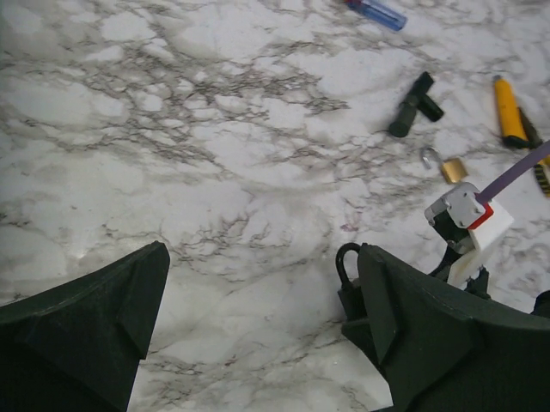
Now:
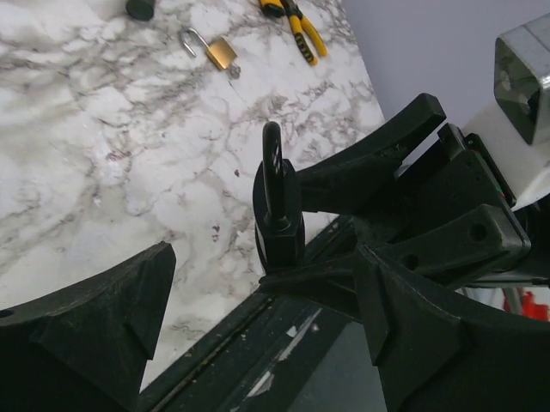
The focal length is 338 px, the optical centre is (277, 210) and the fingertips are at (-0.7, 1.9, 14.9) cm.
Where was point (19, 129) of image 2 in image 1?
[297, 192]
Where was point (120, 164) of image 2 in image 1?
[348, 235]
